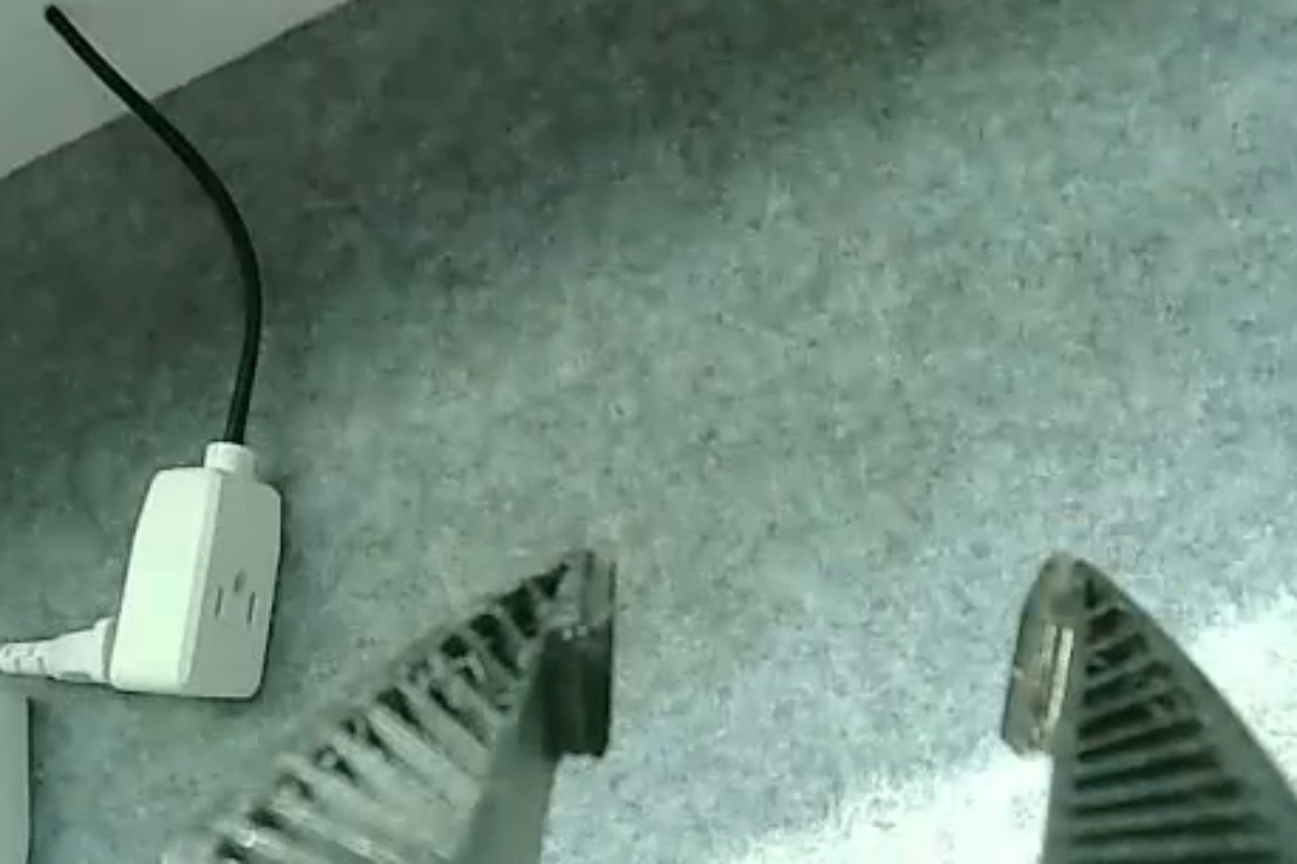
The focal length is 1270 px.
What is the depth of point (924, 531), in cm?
27.8
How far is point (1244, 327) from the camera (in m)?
0.277
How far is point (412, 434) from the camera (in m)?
0.310
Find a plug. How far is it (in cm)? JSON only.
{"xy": [188, 638], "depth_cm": 27.7}
